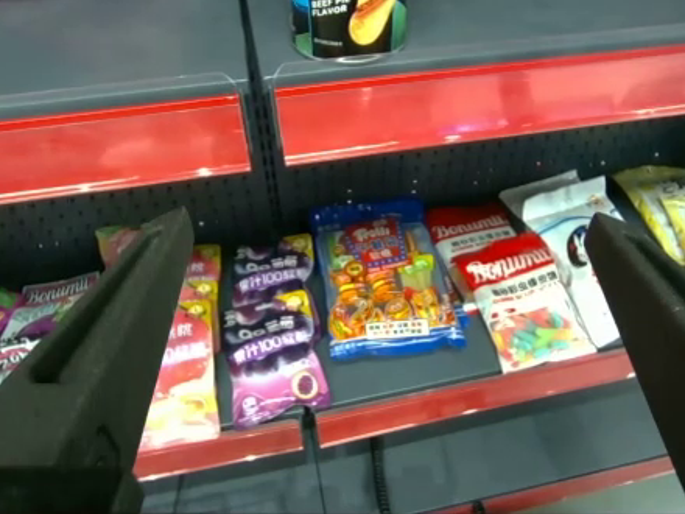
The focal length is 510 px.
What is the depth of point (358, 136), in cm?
26.9
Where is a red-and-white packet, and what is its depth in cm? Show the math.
Location: (508, 271)
Edge pixels: (496, 242), (549, 360)
Size in pixels = √((549 − 496)² + (360 − 242)²) = 129 px
True size ≈ 16.5 cm
Depth = focal length × true size / size in pixels = 510 × 16.5 / 129 = 65.2 cm
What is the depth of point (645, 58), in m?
0.28
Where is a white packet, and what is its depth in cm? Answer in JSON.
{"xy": [561, 211], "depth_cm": 70.3}
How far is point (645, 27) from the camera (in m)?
0.29
